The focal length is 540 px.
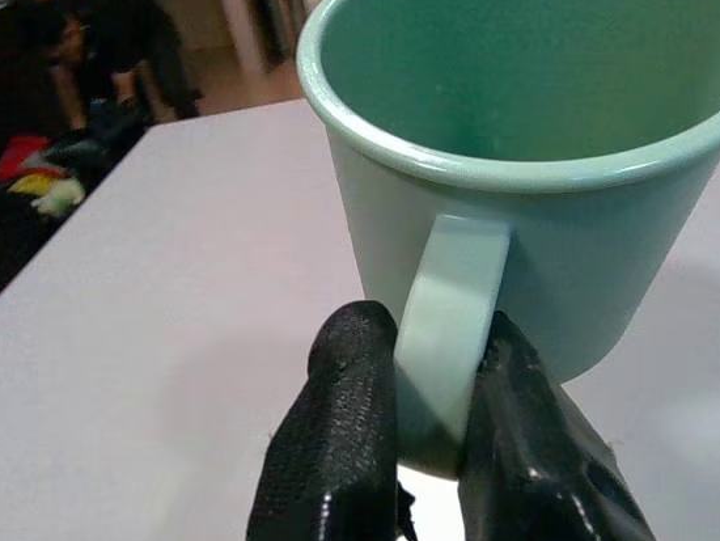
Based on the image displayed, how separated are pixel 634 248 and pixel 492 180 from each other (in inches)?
1.33

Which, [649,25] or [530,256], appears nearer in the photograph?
[530,256]

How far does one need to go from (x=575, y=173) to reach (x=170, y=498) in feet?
0.750

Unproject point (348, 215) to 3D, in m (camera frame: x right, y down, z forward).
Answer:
(-0.002, -0.012, 0.113)

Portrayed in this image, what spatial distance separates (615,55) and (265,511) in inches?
4.85

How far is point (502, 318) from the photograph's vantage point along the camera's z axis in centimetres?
8.1

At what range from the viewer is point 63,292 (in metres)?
0.412

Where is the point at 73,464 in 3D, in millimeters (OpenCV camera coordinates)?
(-141, 96, 265)

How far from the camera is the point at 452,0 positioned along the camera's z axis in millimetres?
128

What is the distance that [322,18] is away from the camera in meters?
0.108

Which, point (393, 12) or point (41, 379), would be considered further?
point (41, 379)

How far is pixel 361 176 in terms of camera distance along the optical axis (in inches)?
3.61

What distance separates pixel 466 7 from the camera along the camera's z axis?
0.426 feet

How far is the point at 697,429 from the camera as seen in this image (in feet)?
0.683

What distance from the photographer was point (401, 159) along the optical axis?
0.258 ft

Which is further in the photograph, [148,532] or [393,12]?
[148,532]

